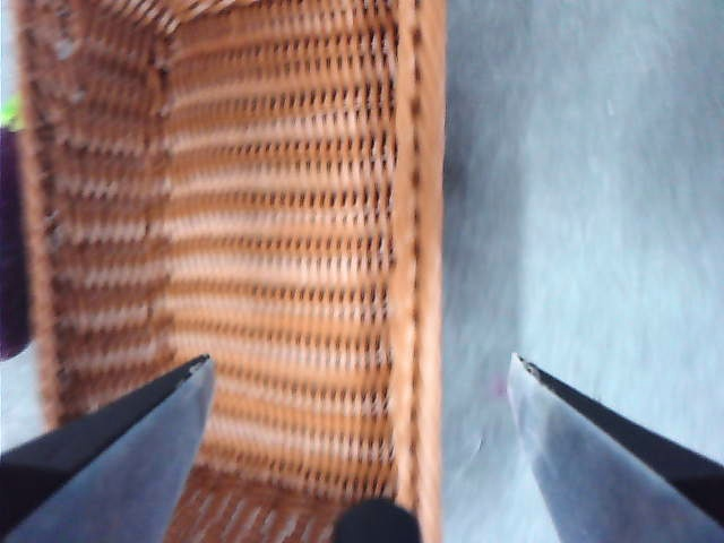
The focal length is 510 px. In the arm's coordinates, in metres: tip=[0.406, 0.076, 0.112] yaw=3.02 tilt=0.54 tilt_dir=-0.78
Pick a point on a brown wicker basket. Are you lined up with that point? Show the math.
Brown wicker basket: at (283, 225)
Spot straight below the gripper: (422, 341)
Error right in the picture ≈ -0.082 m
Error up in the picture ≈ 0.040 m
Picture right, in the arm's axes = (cos(yaw), sin(yaw)) = (cos(3.02), sin(3.02)) = (-0.993, 0.121)
Picture up, in the arm's axes = (-sin(yaw), cos(yaw)) = (-0.121, -0.993)
Move = error right × picture right + error up × picture up = -0.082 × (-0.993, 0.121) + 0.040 × (-0.121, -0.993) = (0.077, -0.050) m
Goal = tip + move = (0.406, 0.076) + (0.077, -0.050) = (0.483, 0.026) m
Distance to move = √(0.077² + (-0.050)²) = 0.092 m
Lined up (within 0.02 m)? 0.092 ≥ 0.02, so no
